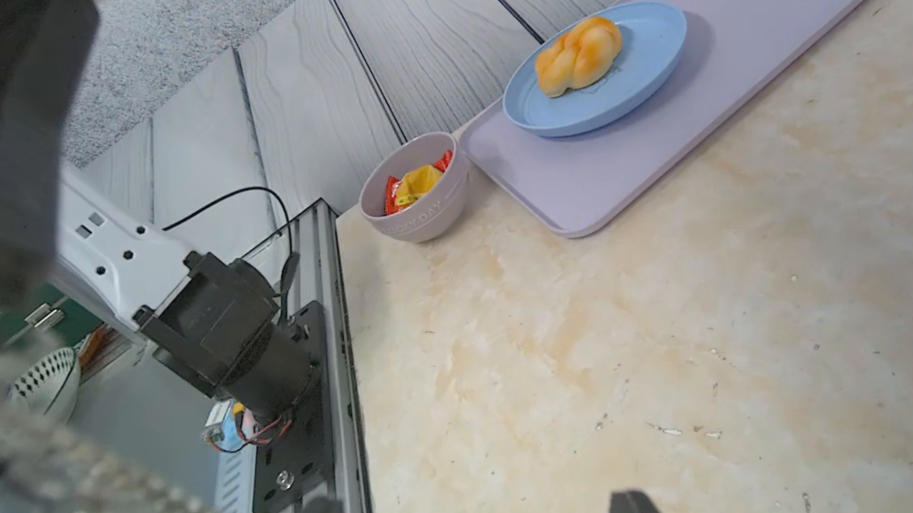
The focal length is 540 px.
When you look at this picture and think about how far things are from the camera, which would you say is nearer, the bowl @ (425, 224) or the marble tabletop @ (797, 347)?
the marble tabletop
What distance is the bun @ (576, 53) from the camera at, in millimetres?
556 millimetres
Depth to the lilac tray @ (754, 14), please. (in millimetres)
503 millimetres
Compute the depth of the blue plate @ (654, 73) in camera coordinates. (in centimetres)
49.2 centimetres
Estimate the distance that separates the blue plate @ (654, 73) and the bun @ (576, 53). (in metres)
0.092 metres
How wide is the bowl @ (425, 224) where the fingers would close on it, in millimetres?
105 millimetres
